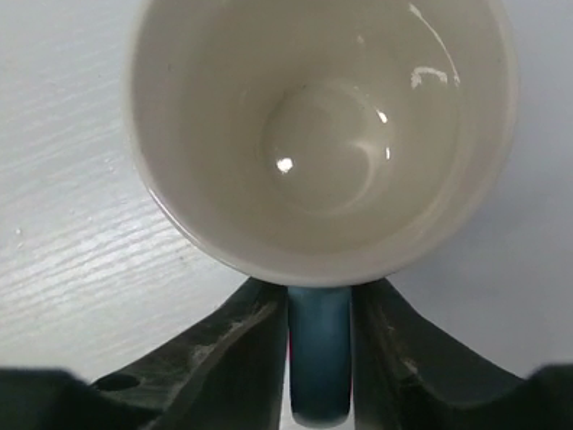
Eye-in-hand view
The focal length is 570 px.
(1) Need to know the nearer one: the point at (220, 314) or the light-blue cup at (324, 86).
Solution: point at (220, 314)
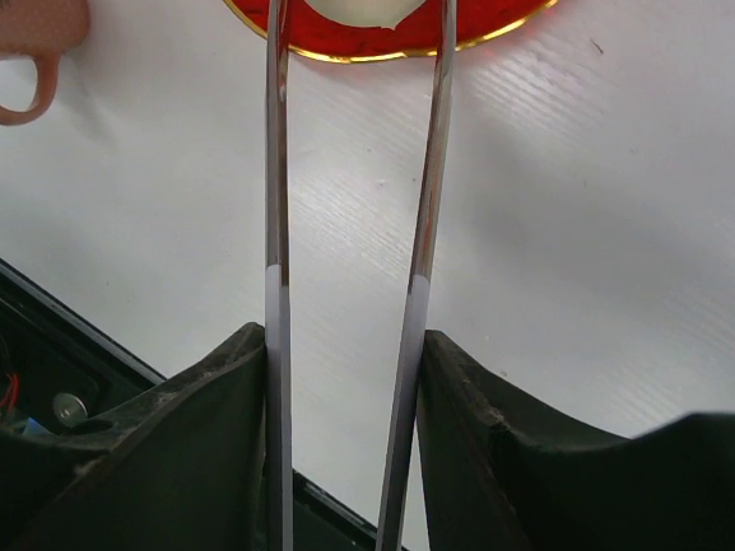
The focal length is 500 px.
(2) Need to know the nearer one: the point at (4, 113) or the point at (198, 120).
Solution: point at (4, 113)
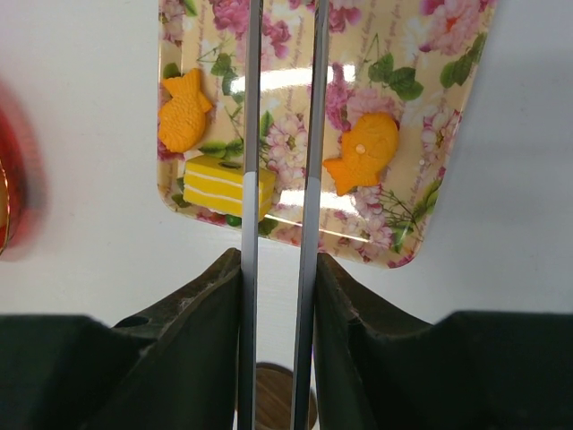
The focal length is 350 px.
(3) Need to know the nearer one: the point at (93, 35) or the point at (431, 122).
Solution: point at (431, 122)
